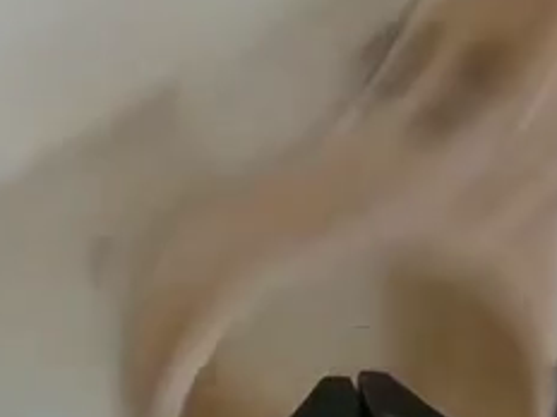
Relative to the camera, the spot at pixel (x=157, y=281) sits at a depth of 20.7 cm.
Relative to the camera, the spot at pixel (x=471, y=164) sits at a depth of 21.9 cm.
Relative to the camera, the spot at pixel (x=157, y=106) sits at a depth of 19.2 cm.
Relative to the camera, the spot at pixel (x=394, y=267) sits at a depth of 22.2 cm.
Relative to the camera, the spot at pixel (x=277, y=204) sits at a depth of 20.9 cm.
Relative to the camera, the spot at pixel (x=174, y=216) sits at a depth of 20.3 cm.
